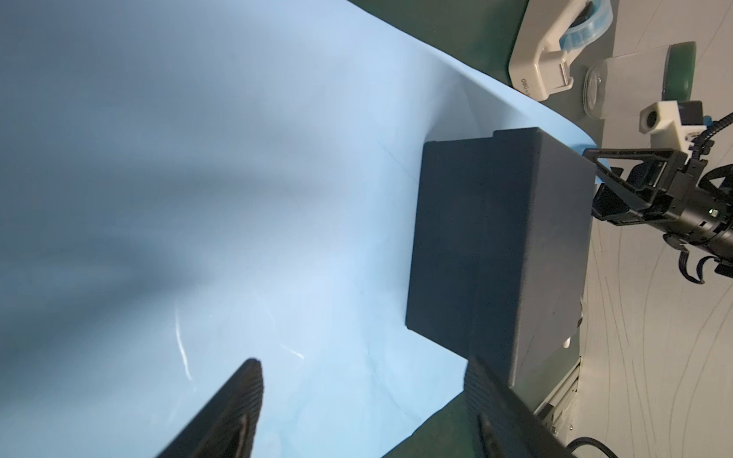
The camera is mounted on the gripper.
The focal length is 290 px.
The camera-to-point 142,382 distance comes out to eleven centimetres.
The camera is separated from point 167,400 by twelve centimetres.
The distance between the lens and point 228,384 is eight centimetres.
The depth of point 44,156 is eight centimetres.
